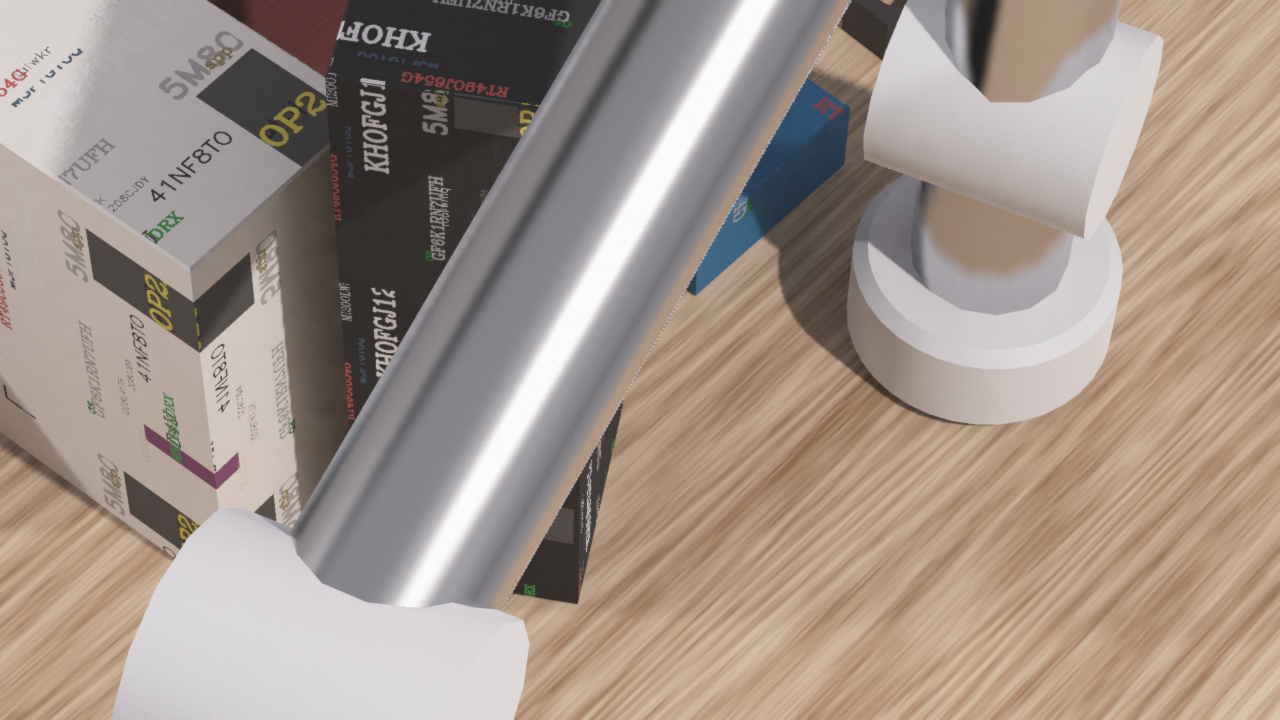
### How far does the camera sit from the surface at x=305, y=46? Report lengths in cm.
112.5 cm.

### What depth does the camera see the surface at x=626, y=398 at? Report lengths in cm.
108.3 cm.

### Estimate the real-world distance between the surface at x=157, y=193 and the surface at x=943, y=62. Report lengths in cm.
21.3 cm.

### Let me know the depth of the surface at x=595, y=464. Report lengths in cm.
102.6 cm.

### Which sits closer to the camera, the surface at x=943, y=62 or the surface at x=561, y=468, in this frame?
The surface at x=561, y=468.

### What's the distance between the surface at x=626, y=398 and the surface at x=561, y=468? Report lengths in cm.
33.0 cm.

### At what distance from the camera does the surface at x=157, y=193 appear? Report lengths in cm.
93.3 cm.

### The surface at x=873, y=298 is how far from the camera? Report lengths in cm.
106.5 cm.

